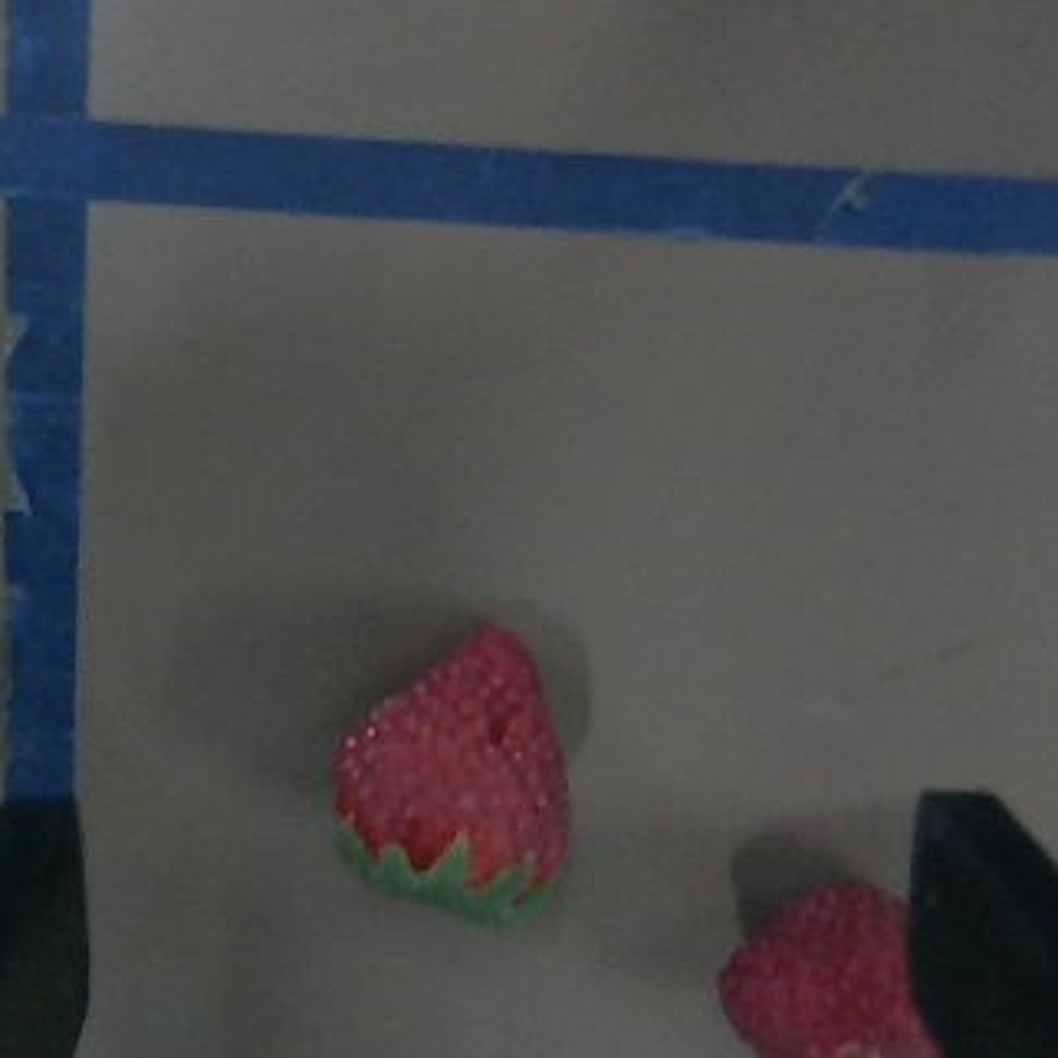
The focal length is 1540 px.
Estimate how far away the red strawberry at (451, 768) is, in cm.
19.5
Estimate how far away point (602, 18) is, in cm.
18.3
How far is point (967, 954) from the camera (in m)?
0.13
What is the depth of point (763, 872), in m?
0.23
